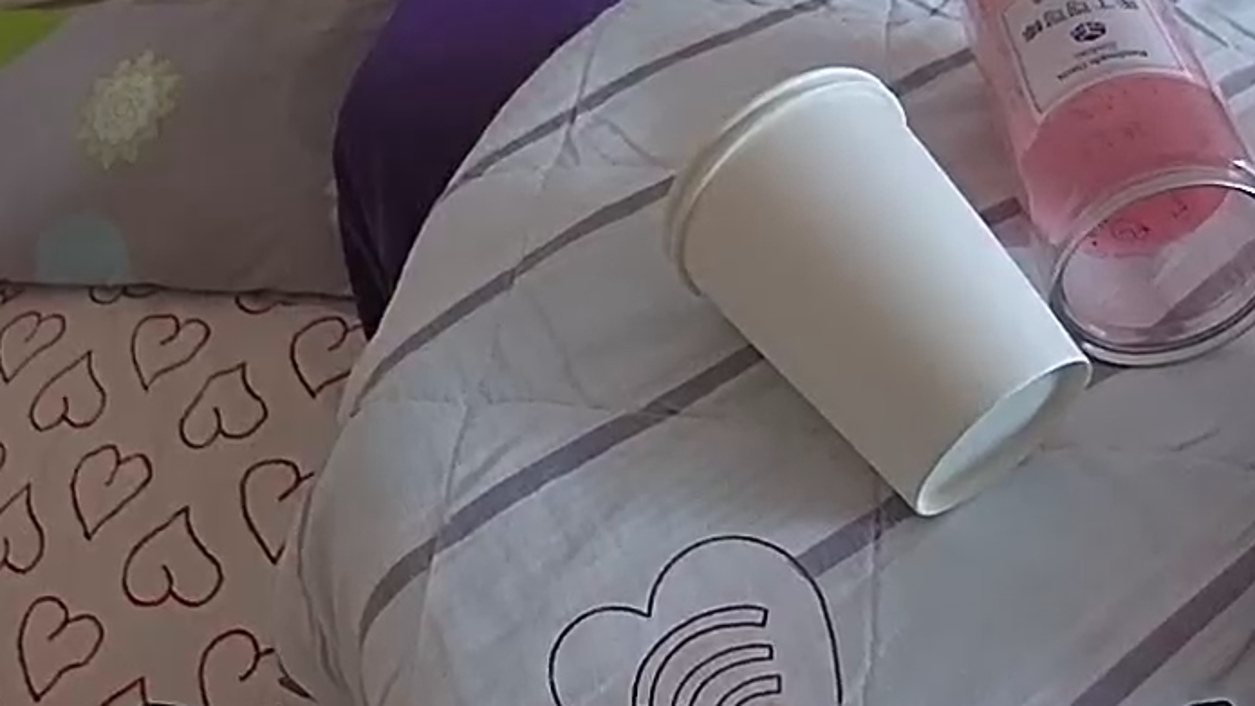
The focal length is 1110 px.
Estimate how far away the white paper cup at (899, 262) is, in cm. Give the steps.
Physical size ~ 5.8 cm
Edge pixels: (786, 376), (963, 199)
Apparent size = sqrt((963 - 786)**2 + (376 - 199)**2) = 250 px
Distance from the camera = focal length * physical size / apparent size = 1110 * 5.8 / 250 = 25.8 cm
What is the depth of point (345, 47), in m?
0.90
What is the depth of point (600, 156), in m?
0.35
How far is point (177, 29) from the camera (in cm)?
96.5
